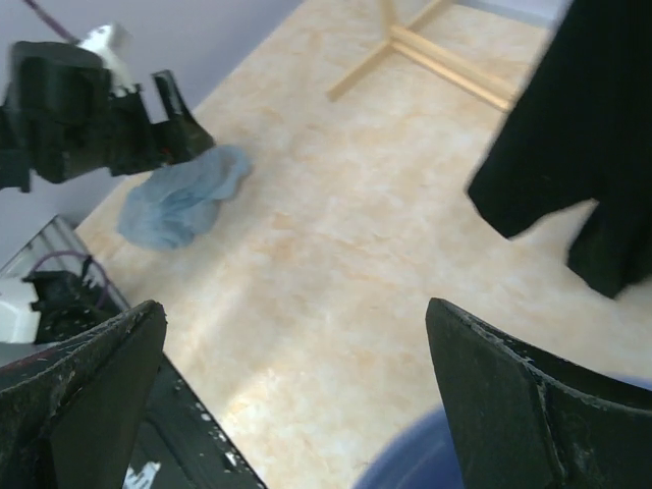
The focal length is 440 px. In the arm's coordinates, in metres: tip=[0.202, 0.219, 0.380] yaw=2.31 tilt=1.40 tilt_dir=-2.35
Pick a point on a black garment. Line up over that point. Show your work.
Black garment: at (619, 134)
Spot straight below the gripper: (412, 436)
Offset right in the picture ≈ 0.159 m
Offset up in the picture ≈ 0.118 m
Picture right, in the arm's axes = (cos(yaw), sin(yaw)) = (cos(2.31), sin(2.31)) = (-0.674, 0.739)
Picture up, in the arm's axes = (-sin(yaw), cos(yaw)) = (-0.739, -0.674)
Move = offset right × picture right + offset up × picture up = 0.159 × (-0.674, 0.739) + 0.118 × (-0.739, -0.674) = (-0.194, 0.038) m
Target = tip + move = (0.202, 0.219) + (-0.194, 0.038) = (0.008, 0.257) m
Length of the move = √((-0.194)² + 0.038²) = 0.198 m
Already lined up (within 0.02 m)? 0.198 ≥ 0.02, so no
